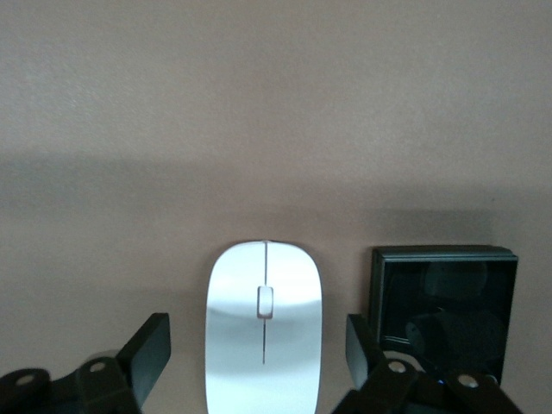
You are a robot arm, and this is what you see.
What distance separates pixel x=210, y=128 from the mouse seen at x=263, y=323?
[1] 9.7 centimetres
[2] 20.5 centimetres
[1]
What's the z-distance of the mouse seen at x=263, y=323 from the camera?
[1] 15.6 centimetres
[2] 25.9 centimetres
[1]
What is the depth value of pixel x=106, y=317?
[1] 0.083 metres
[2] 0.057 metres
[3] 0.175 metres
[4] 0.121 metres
[3]
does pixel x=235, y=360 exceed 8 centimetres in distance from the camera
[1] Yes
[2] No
[1]
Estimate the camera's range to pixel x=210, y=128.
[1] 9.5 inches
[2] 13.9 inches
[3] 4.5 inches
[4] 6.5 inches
[4]
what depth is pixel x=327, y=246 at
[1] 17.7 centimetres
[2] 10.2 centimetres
[1]
